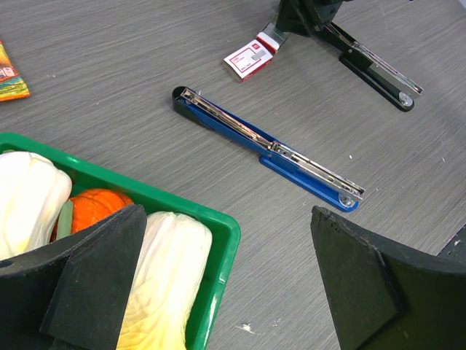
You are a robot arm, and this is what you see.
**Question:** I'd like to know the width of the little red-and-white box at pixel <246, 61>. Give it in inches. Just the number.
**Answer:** 1.6

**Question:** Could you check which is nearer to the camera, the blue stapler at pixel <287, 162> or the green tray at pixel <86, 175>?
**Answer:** green tray

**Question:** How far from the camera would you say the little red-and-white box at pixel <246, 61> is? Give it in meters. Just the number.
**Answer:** 0.411

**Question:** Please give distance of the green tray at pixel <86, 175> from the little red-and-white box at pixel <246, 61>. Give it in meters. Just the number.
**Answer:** 0.269

